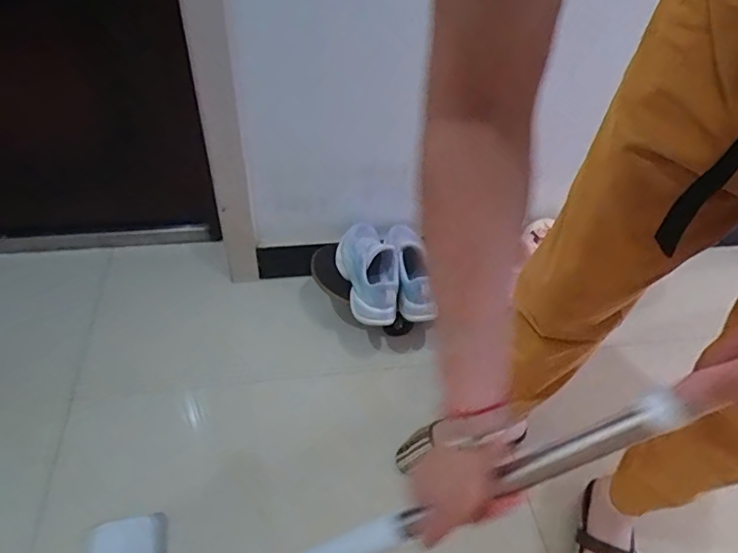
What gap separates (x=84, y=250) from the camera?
118.0 cm

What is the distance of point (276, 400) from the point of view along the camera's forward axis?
102.0 centimetres

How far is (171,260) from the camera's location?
125.7cm

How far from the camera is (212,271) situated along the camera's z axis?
1.314 m

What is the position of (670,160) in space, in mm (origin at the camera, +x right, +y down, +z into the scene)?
(288, -111, 497)

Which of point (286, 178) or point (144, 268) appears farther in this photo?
point (144, 268)

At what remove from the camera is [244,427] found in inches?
38.83

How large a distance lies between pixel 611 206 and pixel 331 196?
2.129 feet

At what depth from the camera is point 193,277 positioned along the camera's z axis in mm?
1297

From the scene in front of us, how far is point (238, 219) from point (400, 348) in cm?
43.6

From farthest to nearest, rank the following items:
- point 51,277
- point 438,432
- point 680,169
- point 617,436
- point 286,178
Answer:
1. point 51,277
2. point 286,178
3. point 438,432
4. point 680,169
5. point 617,436

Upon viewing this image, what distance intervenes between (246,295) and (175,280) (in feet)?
0.757

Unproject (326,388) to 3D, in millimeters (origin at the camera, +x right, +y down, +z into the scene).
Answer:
(-85, 225, 1038)

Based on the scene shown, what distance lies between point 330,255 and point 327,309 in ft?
0.461

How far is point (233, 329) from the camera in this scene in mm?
1112

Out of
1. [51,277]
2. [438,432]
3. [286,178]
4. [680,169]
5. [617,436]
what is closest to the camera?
[617,436]

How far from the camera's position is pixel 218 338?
43.63 inches

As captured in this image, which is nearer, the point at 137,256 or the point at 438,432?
the point at 438,432

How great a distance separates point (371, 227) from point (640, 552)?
0.757 meters

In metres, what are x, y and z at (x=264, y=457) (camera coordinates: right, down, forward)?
(-0.195, 0.337, 0.969)

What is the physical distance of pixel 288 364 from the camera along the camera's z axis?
1074 millimetres

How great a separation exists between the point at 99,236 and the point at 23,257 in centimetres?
15.8
